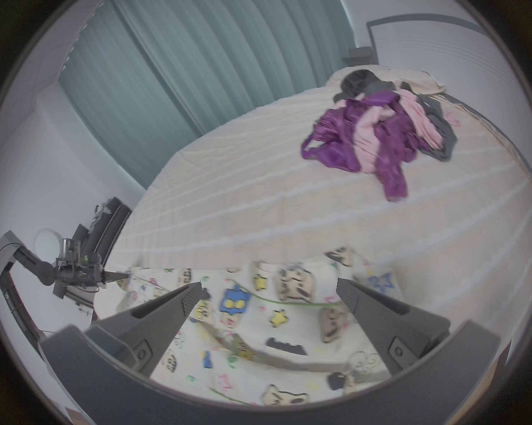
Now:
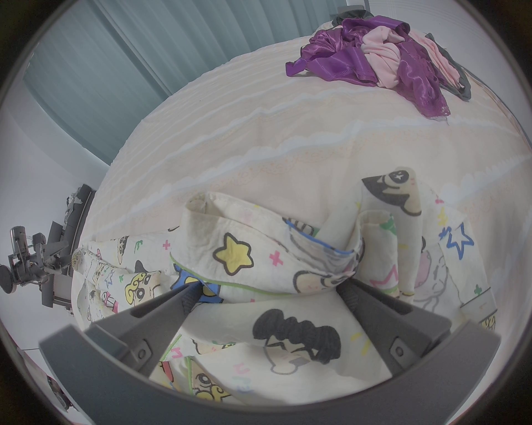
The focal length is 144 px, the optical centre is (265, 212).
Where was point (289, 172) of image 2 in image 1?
[295, 243]
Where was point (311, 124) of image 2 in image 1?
[310, 212]
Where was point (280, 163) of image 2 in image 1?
[291, 237]
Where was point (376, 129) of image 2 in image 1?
[345, 217]
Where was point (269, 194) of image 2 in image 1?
[285, 253]
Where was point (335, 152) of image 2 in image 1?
[318, 233]
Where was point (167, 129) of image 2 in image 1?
[212, 182]
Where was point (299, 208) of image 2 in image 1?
[297, 262]
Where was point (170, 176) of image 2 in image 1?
[225, 230]
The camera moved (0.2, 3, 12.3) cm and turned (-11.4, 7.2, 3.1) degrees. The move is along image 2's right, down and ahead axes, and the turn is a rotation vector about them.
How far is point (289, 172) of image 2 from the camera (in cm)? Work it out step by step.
In image 1: (295, 243)
Lens distortion: small
Corrected for the turn = (295, 243) rotated by (11.4, -7.2, -3.1) degrees = (277, 212)
Parallax in y = 212 − 172 = 40 px
Pixels from centre = 212 − 212 = 0 px
Depth = (focal length × move down − pixels from centre × move ahead) / parallax = (144 × 3 − 0 × 12.3) / 40 = (432 − 0) / 40 = 432 / 40 = 10.8 cm
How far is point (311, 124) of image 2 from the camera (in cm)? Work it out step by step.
In image 1: (310, 212)
Lens distortion: too large to triangulate
Depth ≈ 11.7 cm
